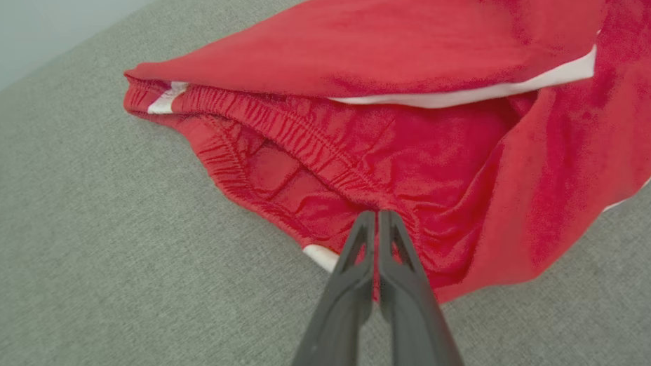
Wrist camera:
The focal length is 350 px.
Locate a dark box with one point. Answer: no dark box visible
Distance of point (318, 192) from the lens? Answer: 16.5cm
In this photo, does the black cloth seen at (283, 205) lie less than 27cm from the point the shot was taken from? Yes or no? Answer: not found
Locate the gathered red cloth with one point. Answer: (486, 118)
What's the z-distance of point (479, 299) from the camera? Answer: 14.1cm
